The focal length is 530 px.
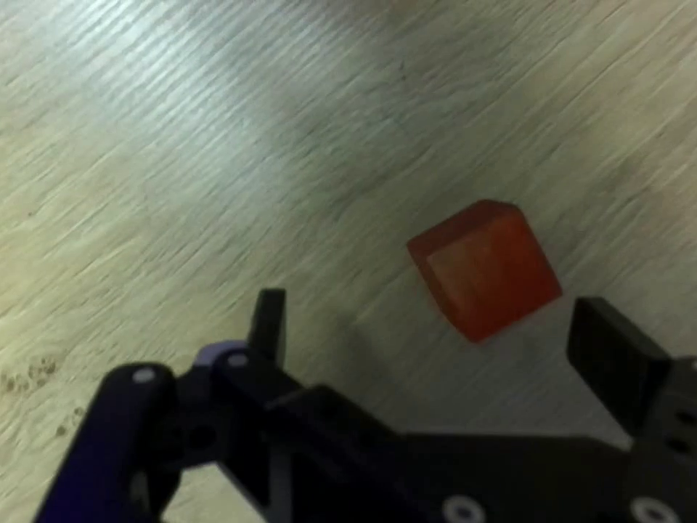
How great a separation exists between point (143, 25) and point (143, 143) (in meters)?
0.04

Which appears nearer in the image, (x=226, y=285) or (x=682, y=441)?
(x=682, y=441)

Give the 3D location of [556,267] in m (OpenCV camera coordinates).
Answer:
(0.090, 0.003, 0.237)

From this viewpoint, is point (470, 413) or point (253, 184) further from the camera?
point (470, 413)

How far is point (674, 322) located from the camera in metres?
0.25

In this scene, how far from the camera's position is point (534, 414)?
24.6 centimetres

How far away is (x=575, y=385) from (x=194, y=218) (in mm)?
183

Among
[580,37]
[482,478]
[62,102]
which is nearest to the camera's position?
[482,478]

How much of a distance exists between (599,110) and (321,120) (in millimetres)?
116

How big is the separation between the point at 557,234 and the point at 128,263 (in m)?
0.18

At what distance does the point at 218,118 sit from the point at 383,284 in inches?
3.79

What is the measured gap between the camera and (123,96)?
0.20 metres

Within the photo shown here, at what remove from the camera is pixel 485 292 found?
20.2 centimetres

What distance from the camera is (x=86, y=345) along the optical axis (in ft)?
0.71

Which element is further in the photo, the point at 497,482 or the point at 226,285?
the point at 226,285

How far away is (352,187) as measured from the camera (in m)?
0.22

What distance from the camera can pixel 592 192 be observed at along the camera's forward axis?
0.23m

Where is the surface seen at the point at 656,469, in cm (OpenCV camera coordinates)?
(4.4, 3.0, 8.0)

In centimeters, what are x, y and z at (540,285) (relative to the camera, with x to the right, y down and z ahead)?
(7.1, 0.9, 20.3)

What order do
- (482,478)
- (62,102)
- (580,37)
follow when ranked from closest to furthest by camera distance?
(482,478) → (62,102) → (580,37)

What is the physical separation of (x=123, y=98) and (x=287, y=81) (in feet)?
0.21

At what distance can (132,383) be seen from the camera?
0.335 ft

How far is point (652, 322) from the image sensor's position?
0.808 ft
